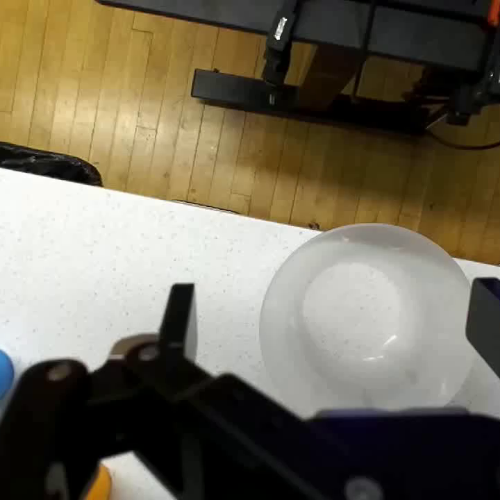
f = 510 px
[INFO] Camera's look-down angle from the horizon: 84 degrees
